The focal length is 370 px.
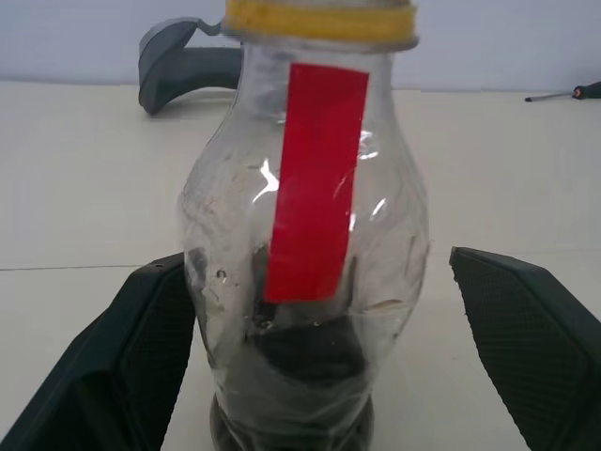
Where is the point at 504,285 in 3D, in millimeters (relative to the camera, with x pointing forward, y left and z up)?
(77, -43, -12)

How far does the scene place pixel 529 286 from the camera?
0.071m

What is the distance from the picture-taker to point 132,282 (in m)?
0.073

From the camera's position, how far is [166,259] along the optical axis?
3.27 inches

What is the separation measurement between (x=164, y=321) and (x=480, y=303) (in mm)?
70

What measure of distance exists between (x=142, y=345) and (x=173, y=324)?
0.038 ft

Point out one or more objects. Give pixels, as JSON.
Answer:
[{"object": "yellowish cap", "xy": [319, 18]}, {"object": "dark drink", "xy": [306, 353]}]

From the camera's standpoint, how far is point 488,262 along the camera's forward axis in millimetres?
84

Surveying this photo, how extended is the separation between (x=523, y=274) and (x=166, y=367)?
0.073m

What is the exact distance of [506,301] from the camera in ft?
0.249

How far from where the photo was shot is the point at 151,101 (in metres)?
0.376

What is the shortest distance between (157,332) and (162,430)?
0.020m

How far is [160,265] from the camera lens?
79 millimetres

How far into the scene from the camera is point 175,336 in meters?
0.075

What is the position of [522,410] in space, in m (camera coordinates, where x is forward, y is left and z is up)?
(0.071, -0.043, -0.035)
